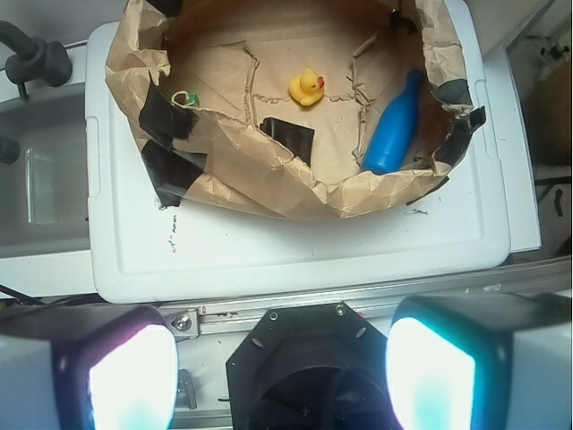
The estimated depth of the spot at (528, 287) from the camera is 275 millimetres.
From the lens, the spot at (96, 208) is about 286 millimetres away.
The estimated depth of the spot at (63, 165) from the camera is 297 millimetres.
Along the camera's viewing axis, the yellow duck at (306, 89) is 270 millimetres out.
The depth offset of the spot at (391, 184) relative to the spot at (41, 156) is -121 millimetres.
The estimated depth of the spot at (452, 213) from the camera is 280 millimetres.
